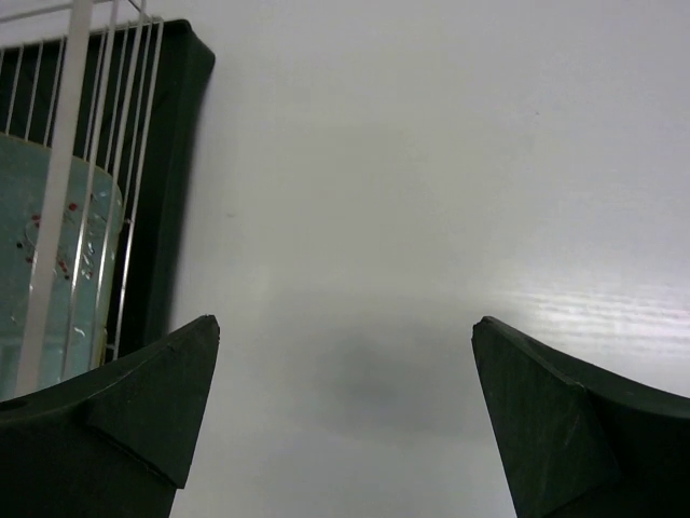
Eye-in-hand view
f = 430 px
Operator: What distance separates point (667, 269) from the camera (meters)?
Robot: 0.275 meters.
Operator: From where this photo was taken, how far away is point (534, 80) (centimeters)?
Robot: 32.1 centimeters.
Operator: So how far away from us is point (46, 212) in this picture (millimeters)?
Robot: 278 millimeters.
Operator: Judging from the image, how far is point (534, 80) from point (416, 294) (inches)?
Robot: 7.3 inches.
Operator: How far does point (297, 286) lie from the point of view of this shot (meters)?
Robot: 0.363 meters.
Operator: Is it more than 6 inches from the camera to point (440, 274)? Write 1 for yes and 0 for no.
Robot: 1
